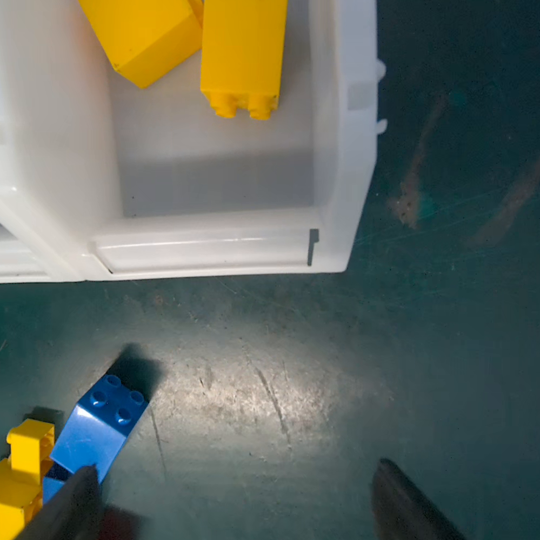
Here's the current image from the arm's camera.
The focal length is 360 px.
Depth reading at the yellow brick at (x=3, y=500)? Roughly is fine. Reply in plain English.
The image puts the yellow brick at (x=3, y=500) at a depth of 21 cm.
Depth reading at the yellow lego at (x=244, y=13)? Roughly is fine. Reply in plain English.
The image puts the yellow lego at (x=244, y=13) at a depth of 14 cm.
Depth reading at the blue brick at (x=111, y=407)? Roughly is fine. Reply in plain English.
The image puts the blue brick at (x=111, y=407) at a depth of 20 cm.
